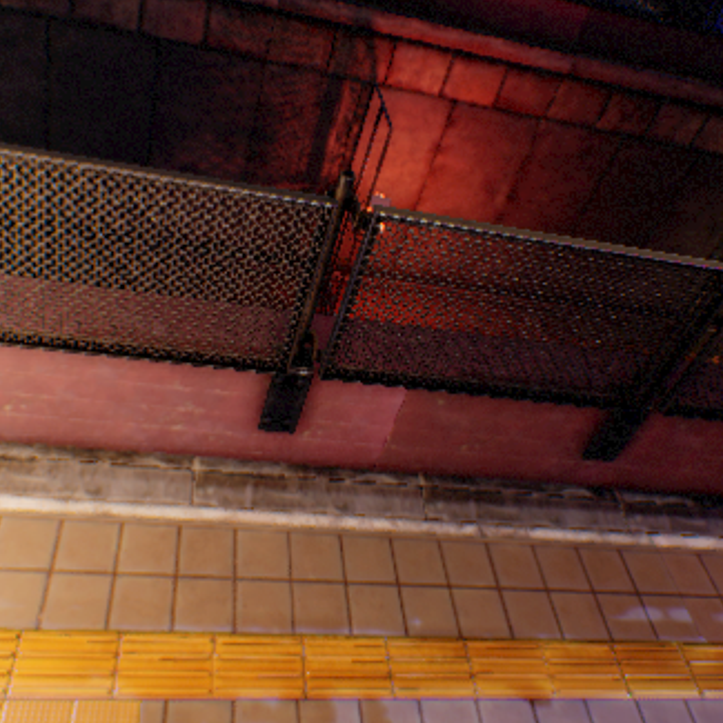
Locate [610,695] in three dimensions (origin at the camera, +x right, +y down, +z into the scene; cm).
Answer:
(148, 196, 454)

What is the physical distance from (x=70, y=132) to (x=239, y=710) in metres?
13.0

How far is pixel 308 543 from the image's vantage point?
4.67 metres

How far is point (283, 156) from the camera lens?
48.7 feet

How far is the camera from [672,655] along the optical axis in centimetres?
486

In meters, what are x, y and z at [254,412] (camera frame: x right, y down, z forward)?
(-0.70, 0.31, 4.62)

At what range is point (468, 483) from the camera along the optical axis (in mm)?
5348

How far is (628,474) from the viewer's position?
5.65 m

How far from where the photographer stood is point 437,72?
13.9 meters

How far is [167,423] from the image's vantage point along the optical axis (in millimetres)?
4595

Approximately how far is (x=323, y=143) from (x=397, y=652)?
482 inches

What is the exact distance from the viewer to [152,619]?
406cm

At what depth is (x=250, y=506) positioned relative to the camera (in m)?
4.74

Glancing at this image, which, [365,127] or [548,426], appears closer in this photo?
[548,426]

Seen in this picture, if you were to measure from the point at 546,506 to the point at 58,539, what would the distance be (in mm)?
3349

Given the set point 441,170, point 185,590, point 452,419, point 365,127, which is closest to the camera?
point 185,590

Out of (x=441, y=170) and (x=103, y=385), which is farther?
(x=441, y=170)

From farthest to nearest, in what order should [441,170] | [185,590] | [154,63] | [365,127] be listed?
[441,170], [365,127], [154,63], [185,590]

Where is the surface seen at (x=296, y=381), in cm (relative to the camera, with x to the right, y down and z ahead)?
(-40, 10, 435)

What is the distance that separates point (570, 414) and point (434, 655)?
182cm

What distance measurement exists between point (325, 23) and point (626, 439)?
1071cm

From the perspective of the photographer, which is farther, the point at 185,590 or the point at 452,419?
the point at 452,419

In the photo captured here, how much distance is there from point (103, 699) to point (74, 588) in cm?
63
